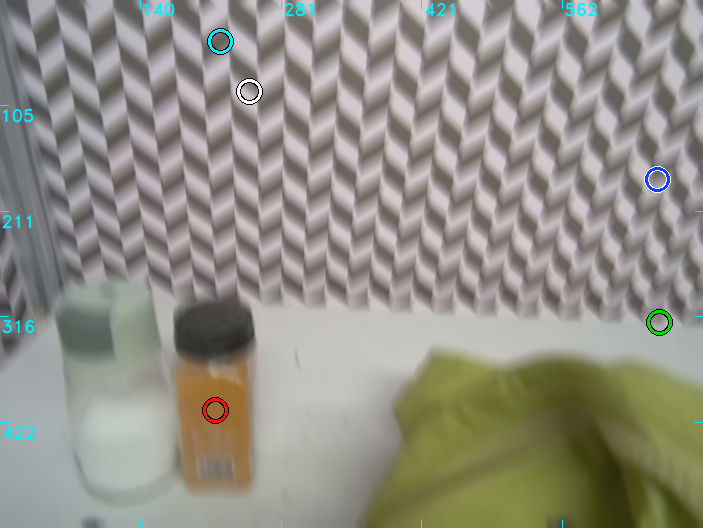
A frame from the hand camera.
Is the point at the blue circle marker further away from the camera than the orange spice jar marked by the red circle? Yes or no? yes
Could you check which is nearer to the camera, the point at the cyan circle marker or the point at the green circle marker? the point at the cyan circle marker
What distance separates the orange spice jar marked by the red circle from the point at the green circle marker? around 52.2 cm
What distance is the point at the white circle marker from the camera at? around 42.5 cm
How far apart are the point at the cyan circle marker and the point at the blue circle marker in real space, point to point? around 44.9 cm
